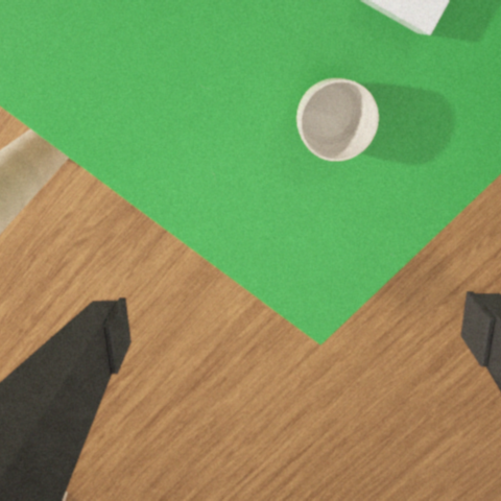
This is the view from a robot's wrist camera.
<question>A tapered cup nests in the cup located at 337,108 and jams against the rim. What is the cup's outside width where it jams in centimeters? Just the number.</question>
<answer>7</answer>
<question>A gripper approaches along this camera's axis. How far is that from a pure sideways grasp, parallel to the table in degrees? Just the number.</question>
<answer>65</answer>
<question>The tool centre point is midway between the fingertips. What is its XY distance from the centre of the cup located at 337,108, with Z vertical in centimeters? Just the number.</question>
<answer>9</answer>
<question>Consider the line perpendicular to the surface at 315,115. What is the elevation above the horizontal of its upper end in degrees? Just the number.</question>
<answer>90</answer>
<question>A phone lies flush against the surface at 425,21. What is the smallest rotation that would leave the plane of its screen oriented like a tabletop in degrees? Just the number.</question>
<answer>0</answer>
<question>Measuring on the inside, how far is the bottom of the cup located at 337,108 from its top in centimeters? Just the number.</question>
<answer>5</answer>
